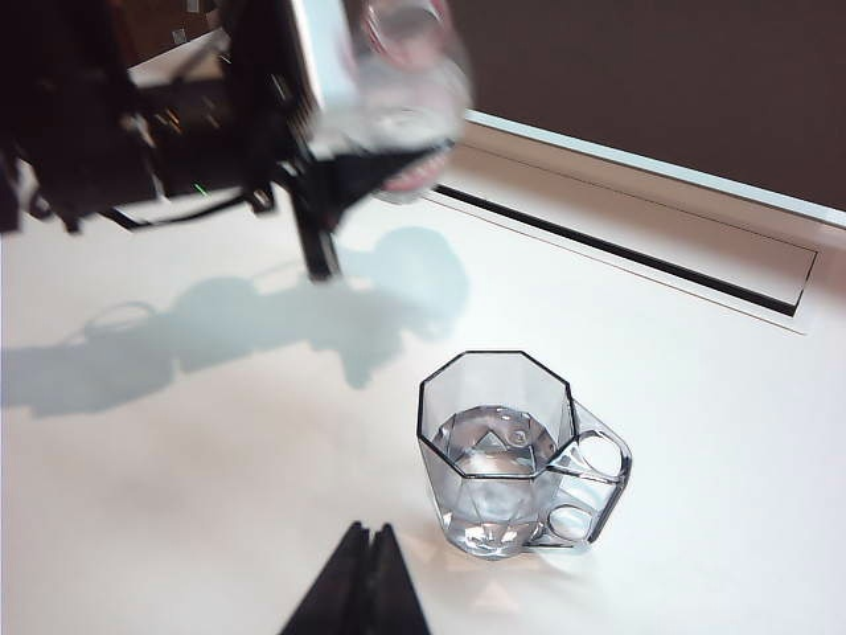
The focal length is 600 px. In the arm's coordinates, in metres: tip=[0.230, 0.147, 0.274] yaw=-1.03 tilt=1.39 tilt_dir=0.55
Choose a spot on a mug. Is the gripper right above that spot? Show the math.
Mug: pixel (496, 450)
Spot straight below the gripper: below the picture
Gap right in the picture ≈ 0.044 m
Gap up in the picture ≈ 0.174 m
Picture right, in the arm's axes = (cos(yaw), sin(yaw)) = (cos(-1.03), sin(-1.03)) = (0.515, -0.857)
Picture up, in the arm's axes = (-sin(yaw), cos(yaw)) = (0.857, 0.515)
Move = gap right × picture right + gap up × picture up = 0.044 × (0.515, -0.857) + 0.174 × (0.857, 0.515) = (0.172, 0.052) m
Target = tip + move = (0.230, 0.147) + (0.172, 0.052) = (0.402, 0.199) m
Length of the move = √(0.172² + 0.052²) = 0.180 m
Lined up (within 0.02 m)? 0.180 ≥ 0.02, so no
